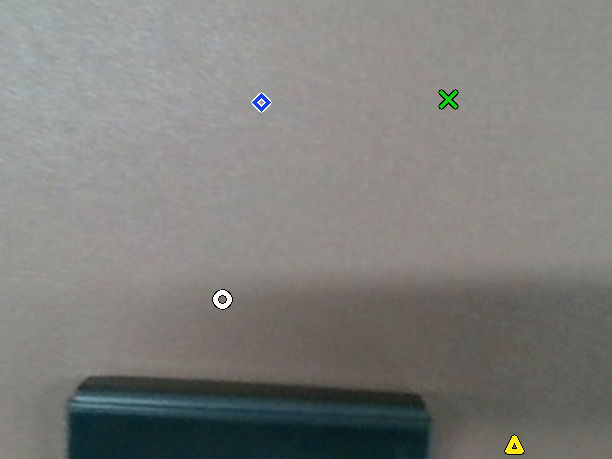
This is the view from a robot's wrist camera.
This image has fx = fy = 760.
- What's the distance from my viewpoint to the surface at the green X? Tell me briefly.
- The surface at the green X sits about 16.4 cm away.
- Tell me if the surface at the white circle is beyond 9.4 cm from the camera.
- Yes
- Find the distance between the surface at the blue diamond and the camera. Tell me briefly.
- 16.5 cm from the camera.
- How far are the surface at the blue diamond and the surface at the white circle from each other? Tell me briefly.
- About 4.4 cm.
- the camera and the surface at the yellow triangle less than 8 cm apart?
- No
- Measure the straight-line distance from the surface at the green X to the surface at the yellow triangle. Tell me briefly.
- Best guess: 7.6 cm.
